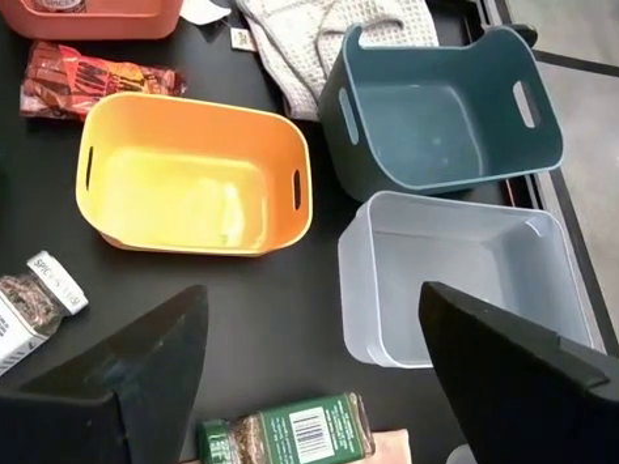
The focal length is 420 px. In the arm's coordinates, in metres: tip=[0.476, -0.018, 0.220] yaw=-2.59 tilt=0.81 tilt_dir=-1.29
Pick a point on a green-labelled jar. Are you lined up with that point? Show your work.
Green-labelled jar: at (289, 435)
Where the gripper would land if lowered straight down: (202, 378)
Gap right in the picture ≈ 0.052 m
Gap up in the picture ≈ -0.036 m
Picture right, in the arm's axes = (cos(yaw), sin(yaw)) = (cos(-2.59), sin(-2.59)) = (-0.852, -0.524)
Picture up, in the arm's axes = (-sin(yaw), cos(yaw)) = (0.524, -0.852)
Move = gap right × picture right + gap up × picture up = 0.052 × (-0.852, -0.524) + (-0.036) × (0.524, -0.852) = (-0.063, 0.003) m
New position = tip + move = (0.476, -0.018) + (-0.063, 0.003) = (0.413, -0.015) m
Distance to move = √((-0.063)² + 0.003²) = 0.063 m
Lined up (within 0.02 m)? 0.063 ≥ 0.02, so no
